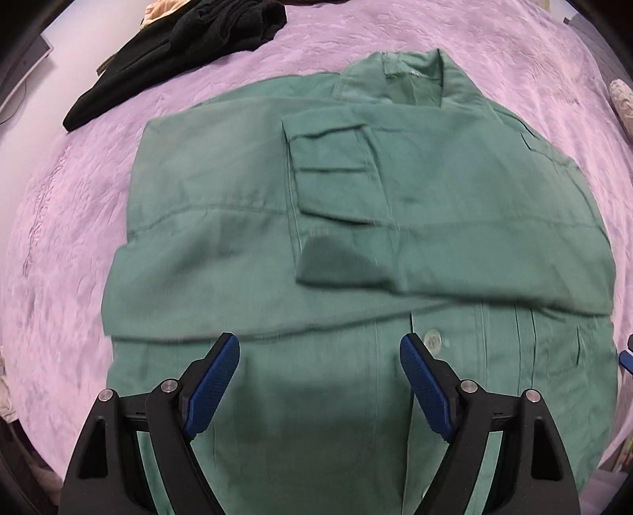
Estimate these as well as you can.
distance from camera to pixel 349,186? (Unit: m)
0.156 m

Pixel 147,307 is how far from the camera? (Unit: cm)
13.7 cm

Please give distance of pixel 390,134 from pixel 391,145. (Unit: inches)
0.5 in

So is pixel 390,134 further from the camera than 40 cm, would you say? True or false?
false

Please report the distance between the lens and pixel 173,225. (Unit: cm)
14.9 cm

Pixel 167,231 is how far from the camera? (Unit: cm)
14.8 cm

